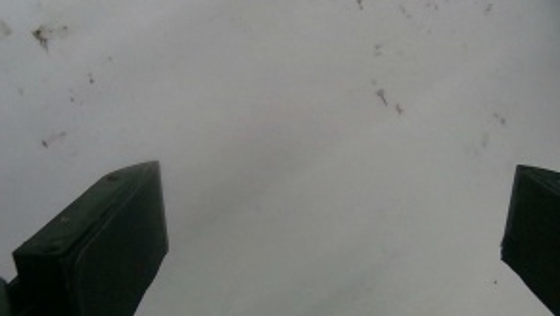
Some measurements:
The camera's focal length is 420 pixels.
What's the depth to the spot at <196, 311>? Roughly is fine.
18 cm
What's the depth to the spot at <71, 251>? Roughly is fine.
6 cm
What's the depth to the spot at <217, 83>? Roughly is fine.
18 cm
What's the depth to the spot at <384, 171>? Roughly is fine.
19 cm
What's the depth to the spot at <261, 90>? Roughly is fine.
18 cm
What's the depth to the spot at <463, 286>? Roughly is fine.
20 cm
